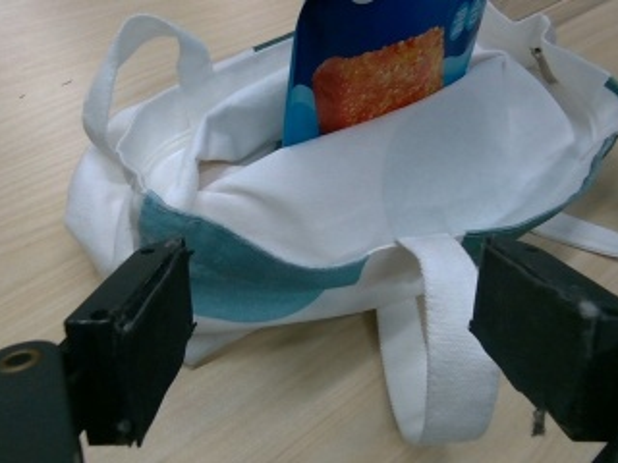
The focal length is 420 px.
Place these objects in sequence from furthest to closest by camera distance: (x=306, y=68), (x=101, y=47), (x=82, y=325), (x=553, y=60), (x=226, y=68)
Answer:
(x=101, y=47), (x=553, y=60), (x=226, y=68), (x=306, y=68), (x=82, y=325)

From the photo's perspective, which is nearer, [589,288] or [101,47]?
[589,288]

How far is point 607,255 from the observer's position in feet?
0.818

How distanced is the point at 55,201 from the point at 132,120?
92 mm

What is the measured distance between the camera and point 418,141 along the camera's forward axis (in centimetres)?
20.8

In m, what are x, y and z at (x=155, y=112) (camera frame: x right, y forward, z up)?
(-0.081, 0.218, 0.062)

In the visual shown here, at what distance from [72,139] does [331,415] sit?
0.812ft

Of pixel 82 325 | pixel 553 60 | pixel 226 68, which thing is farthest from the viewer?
pixel 553 60

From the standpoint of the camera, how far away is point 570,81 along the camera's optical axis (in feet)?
0.963

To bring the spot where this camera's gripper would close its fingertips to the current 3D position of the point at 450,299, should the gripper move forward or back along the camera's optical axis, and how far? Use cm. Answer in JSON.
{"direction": "forward", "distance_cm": 3.0}

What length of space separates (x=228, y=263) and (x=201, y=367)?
6.6cm

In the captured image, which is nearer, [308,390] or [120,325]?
[120,325]

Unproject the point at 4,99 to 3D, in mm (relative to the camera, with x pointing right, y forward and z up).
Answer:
(-228, 308, 99)

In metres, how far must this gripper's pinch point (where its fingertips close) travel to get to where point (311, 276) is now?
0.051

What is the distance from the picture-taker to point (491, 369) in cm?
14.0

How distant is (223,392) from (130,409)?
5.17 inches

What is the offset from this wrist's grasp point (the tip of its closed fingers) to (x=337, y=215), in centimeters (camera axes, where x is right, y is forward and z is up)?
(0.6, 8.6, 1.5)

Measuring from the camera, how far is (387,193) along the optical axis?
0.676 ft

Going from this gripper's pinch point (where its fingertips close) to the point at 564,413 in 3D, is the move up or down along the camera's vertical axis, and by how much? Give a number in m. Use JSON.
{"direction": "down", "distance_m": 0.023}

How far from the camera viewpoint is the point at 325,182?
199 mm

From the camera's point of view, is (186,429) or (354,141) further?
(354,141)

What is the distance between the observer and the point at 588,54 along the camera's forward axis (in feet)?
1.269

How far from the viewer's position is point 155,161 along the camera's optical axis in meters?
0.216

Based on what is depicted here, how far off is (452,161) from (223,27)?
271 millimetres

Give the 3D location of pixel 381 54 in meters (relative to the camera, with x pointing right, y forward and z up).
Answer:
(0.031, 0.182, 0.077)

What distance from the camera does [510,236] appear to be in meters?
0.190

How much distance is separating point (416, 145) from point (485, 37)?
0.587ft
